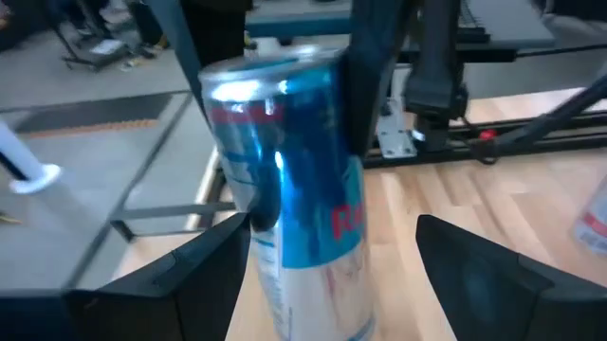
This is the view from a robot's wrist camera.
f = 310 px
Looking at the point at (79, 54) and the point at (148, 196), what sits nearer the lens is the point at (148, 196).
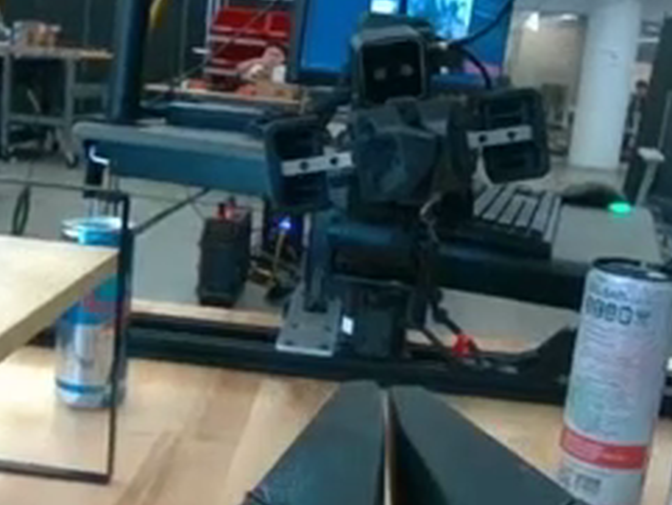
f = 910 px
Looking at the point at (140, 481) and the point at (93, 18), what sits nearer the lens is the point at (140, 481).
